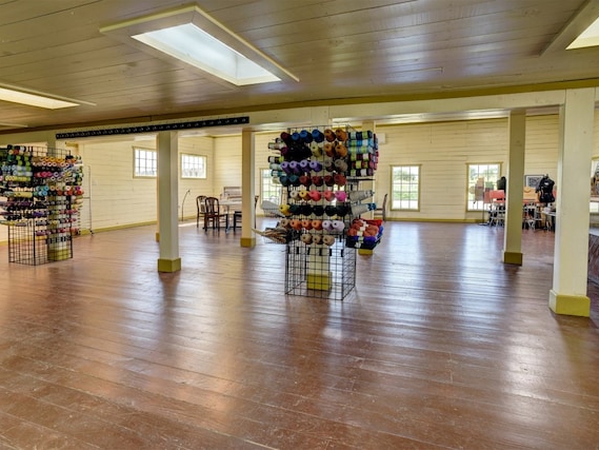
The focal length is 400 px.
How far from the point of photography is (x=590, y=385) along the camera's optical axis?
244 cm

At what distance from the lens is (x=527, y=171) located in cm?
1184

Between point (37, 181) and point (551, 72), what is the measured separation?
6.38 meters

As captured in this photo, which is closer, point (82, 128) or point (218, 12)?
point (218, 12)

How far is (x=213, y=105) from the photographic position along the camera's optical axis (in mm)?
4750

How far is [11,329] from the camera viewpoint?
322cm

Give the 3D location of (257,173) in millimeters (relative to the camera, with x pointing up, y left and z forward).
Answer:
(1893, 1554, 14609)

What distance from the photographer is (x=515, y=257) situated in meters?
6.14

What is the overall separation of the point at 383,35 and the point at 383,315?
235 centimetres

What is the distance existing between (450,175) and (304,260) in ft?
30.4

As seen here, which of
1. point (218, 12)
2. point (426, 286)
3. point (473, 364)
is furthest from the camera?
point (426, 286)

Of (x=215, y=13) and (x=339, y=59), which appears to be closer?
(x=215, y=13)

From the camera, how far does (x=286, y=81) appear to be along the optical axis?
3621mm

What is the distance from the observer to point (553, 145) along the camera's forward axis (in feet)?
38.0

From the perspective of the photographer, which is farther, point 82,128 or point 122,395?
point 82,128

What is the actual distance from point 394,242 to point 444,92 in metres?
4.62

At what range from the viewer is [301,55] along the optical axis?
115 inches

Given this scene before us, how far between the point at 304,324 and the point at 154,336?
1239mm

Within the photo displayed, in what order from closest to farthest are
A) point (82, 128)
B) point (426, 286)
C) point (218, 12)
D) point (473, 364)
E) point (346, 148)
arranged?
point (218, 12)
point (473, 364)
point (346, 148)
point (426, 286)
point (82, 128)

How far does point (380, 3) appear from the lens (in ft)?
6.98

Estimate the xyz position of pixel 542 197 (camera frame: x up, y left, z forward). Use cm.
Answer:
(68, -604, 1018)

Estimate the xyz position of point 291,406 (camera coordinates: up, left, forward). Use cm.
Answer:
(-98, 5, 216)

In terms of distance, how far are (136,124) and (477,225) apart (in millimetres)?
9874
